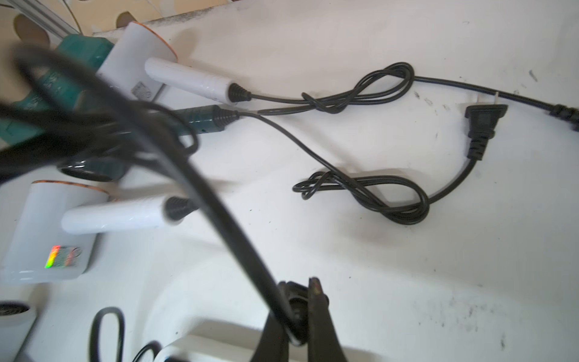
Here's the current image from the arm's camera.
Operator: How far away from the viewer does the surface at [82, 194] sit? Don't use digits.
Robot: twenty-seven centimetres
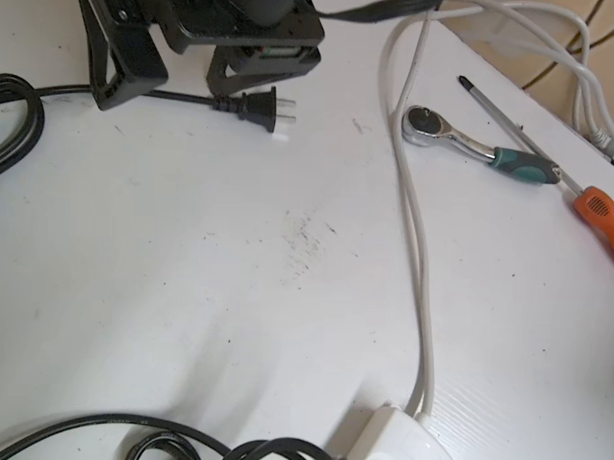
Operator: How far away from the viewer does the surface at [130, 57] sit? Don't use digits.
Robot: twenty-one centimetres
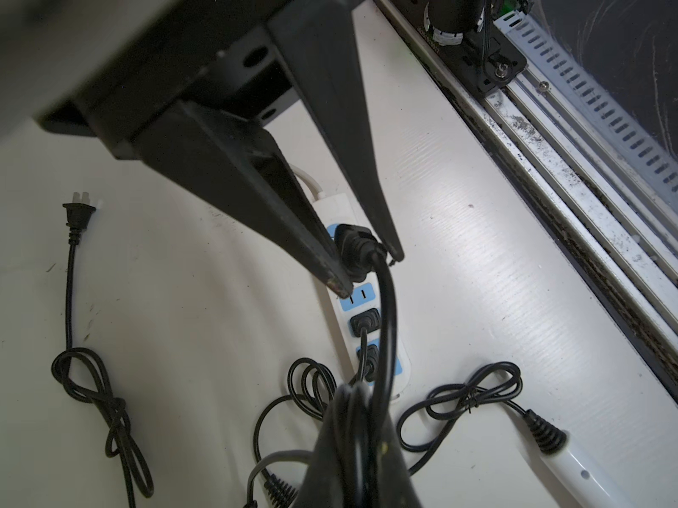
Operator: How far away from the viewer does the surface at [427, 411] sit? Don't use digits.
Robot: twenty-five centimetres
